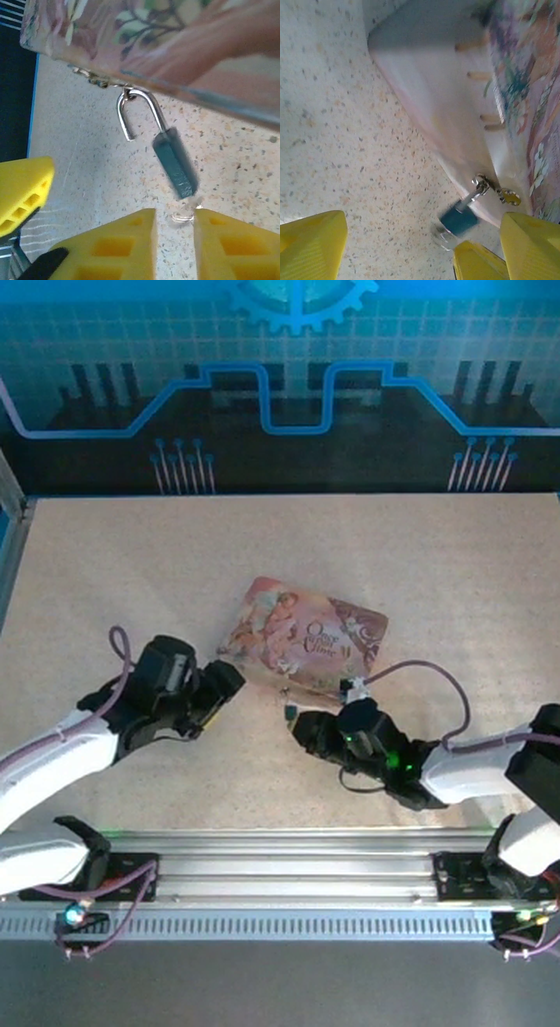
Measured at the fingertips, my distance to the key seen at 183,216 is seven centimetres.
